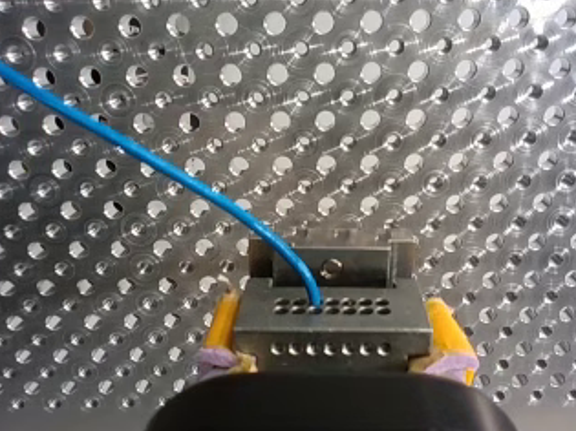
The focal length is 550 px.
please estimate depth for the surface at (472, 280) The surface at (472, 280) is at a depth of 26.6 cm.
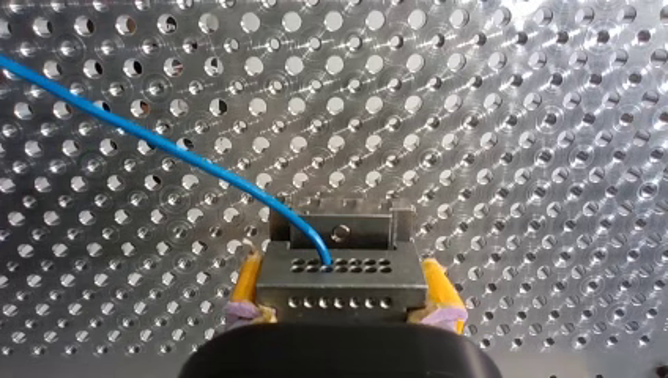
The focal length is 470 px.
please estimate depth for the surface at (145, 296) The surface at (145, 296) is at a depth of 28.4 cm.
